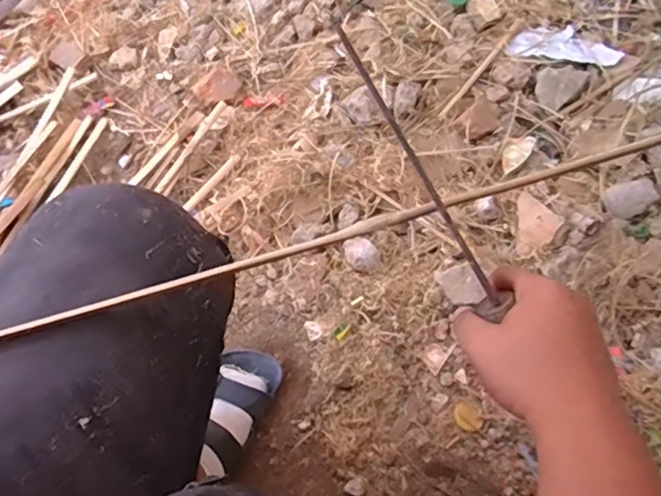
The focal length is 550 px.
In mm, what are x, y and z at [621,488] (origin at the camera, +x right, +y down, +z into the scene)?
(145, 119, 273)

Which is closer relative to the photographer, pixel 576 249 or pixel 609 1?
pixel 576 249

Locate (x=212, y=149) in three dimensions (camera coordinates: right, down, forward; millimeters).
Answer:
(-193, -161, 900)

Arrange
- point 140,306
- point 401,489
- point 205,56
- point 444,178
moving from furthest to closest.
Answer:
point 205,56 > point 444,178 > point 401,489 > point 140,306

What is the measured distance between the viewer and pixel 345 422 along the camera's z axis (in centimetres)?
73.9

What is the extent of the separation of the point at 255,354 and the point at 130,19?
69.2cm

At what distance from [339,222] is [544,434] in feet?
1.77

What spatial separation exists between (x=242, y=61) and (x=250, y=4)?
0.13 m

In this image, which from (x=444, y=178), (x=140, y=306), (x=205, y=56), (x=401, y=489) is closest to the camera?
(x=140, y=306)

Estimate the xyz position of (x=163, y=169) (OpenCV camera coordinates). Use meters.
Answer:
(-0.264, -0.125, 0.868)

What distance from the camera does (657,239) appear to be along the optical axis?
0.80m

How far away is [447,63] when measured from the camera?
94.6 cm

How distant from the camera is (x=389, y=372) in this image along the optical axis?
0.75m

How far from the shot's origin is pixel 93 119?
954 millimetres

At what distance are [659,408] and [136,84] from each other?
946 mm

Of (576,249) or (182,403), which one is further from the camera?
(576,249)

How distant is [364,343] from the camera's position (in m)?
0.76

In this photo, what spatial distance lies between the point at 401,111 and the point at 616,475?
2.329 ft

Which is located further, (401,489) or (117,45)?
(117,45)

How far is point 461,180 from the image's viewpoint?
85.2 cm

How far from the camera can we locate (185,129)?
3.006ft

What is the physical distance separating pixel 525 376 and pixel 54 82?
93.5 centimetres

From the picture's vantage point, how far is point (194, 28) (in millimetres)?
1013
